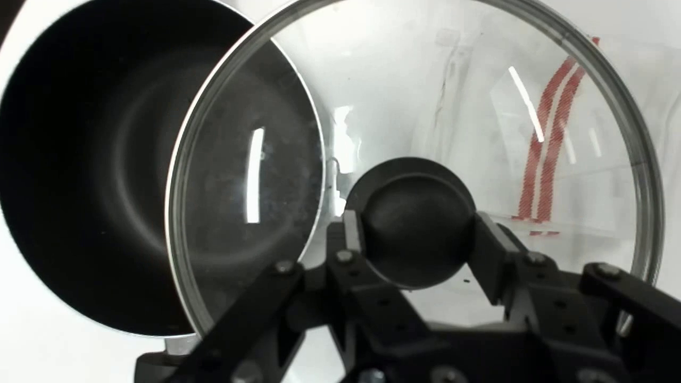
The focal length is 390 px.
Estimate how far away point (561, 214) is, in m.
0.315
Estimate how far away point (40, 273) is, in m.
0.304
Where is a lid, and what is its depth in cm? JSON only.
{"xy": [466, 84], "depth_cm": 32.0}
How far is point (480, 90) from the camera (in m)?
0.319
